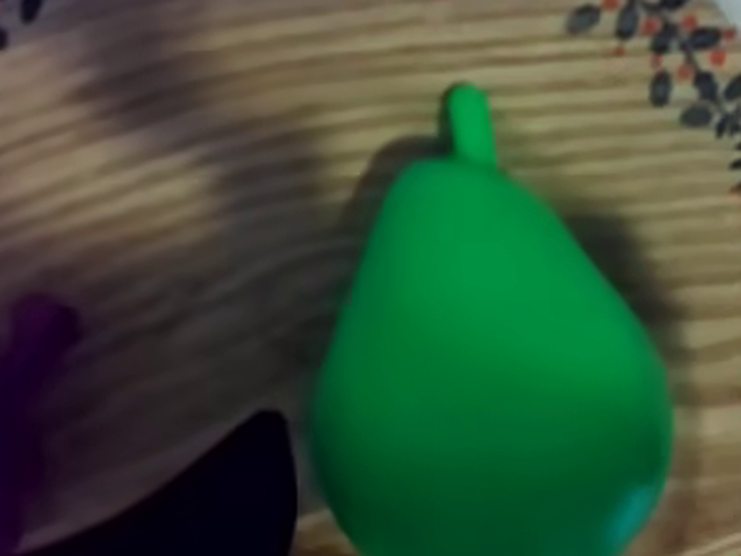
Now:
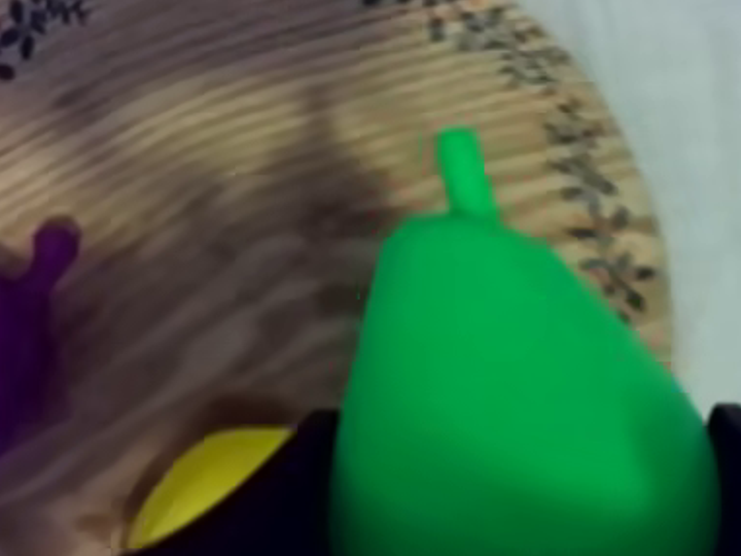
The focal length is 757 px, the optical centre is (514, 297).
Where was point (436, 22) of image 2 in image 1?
[661, 78]
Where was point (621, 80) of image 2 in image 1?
out of view
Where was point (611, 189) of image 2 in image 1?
out of view
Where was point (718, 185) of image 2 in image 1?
out of view
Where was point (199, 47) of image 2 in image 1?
[303, 48]
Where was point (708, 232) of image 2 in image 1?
out of view
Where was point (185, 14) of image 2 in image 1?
out of view
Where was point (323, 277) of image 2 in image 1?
hidden
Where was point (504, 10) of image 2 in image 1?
out of view
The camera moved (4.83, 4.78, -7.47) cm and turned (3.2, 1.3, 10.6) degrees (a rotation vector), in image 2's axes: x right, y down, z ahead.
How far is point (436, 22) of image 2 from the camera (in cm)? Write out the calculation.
Match in image 1: (661, 78)
Lens distortion: too large to triangulate
Estimated depth ~ 24.7 cm
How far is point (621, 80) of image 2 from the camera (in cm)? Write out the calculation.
Match in image 1: out of view, so can't triangulate
Estimated depth ~ 28.1 cm
